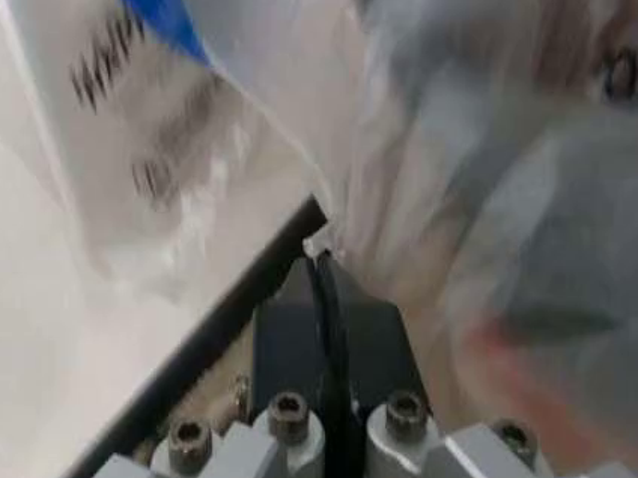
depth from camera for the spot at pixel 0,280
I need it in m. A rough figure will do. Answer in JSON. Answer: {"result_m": 0.35}
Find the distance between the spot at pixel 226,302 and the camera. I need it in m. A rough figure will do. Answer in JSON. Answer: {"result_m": 0.51}
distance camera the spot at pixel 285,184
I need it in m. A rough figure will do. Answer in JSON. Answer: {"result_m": 0.49}
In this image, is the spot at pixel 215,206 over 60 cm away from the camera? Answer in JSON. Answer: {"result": false}
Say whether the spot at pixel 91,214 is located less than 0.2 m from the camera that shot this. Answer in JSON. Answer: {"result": false}
